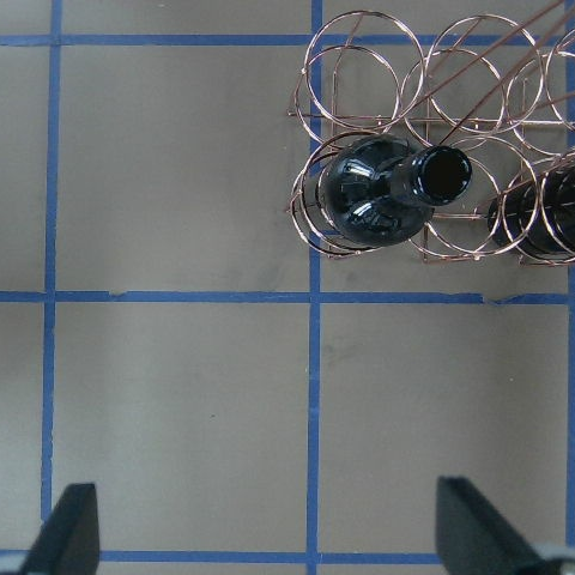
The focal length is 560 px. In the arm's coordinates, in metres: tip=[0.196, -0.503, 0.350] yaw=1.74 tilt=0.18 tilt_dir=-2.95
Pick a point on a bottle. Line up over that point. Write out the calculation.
Bottle: at (382, 186)
Spot straight below the gripper: (239, 377)
Gap right in the image ≈ 0.081 m
Gap up in the image ≈ 0.126 m
Image right, in the arm's axes = (cos(yaw), sin(yaw)) = (cos(1.74), sin(1.74)) = (-0.168, 0.986)
Image up, in the arm's axes = (-sin(yaw), cos(yaw)) = (-0.986, -0.168)
Move = gap right × image right + gap up × image up = 0.081 × (-0.168, 0.986) + 0.126 × (-0.986, -0.168) = (-0.138, 0.059) m
Goal = tip + move = (0.196, -0.503) + (-0.138, 0.059) = (0.058, -0.444) m
Length of the move = √((-0.138)² + 0.059²) = 0.150 m
Lined up to begin with (within 0.02 m)? 0.150 ≥ 0.02, so no
